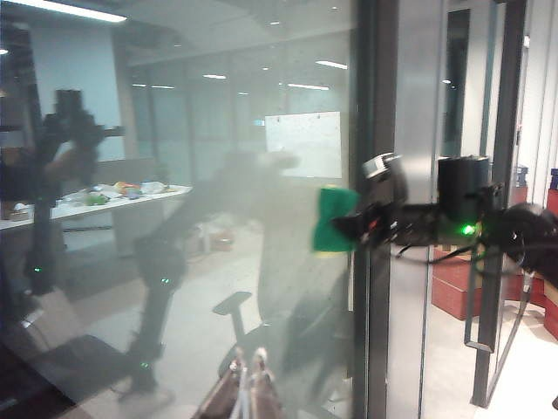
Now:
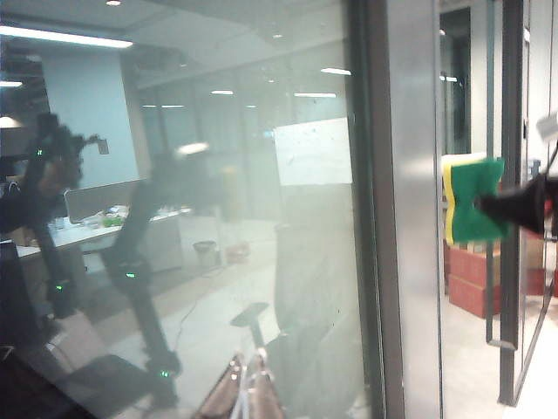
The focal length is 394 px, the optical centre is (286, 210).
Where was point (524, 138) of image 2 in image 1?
[516, 144]
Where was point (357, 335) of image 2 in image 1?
[338, 330]
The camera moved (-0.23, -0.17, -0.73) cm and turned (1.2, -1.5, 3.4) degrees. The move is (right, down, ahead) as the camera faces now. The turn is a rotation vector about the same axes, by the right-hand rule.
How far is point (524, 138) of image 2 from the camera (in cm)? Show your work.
Same point in image 1: (516, 144)
Lens distortion: small
With the camera's turn undone = (516, 144) rotated by (-1.2, 1.5, -3.4) degrees = (525, 138)
Disparity in x = 525 - 524 = 1 px, too small to triangulate
Estimated depth ≈ 179.1 cm
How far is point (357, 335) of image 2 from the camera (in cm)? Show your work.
Same point in image 1: (338, 330)
Lens distortion: small
With the camera's turn undone = (338, 330) rotated by (-1.2, 1.5, -3.4) degrees = (356, 336)
Disparity in x = 356 - 357 = -1 px, too small to triangulate
Estimated depth ≈ 84.1 cm
